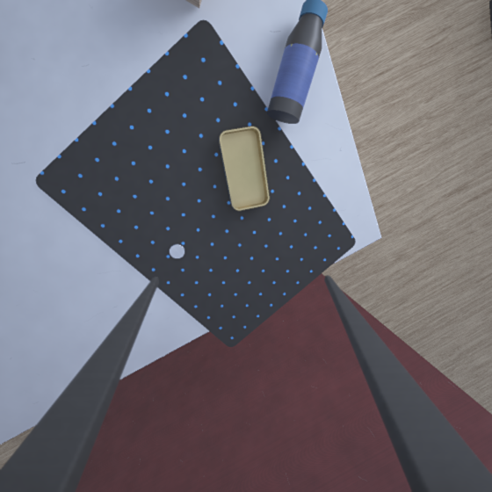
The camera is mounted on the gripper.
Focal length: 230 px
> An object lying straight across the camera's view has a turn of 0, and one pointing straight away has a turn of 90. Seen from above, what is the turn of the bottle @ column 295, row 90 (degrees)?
74
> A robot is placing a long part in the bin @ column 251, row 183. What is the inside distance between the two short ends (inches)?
4
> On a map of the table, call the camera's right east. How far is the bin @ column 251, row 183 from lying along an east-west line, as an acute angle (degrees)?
80
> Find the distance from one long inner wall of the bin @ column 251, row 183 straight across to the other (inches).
2
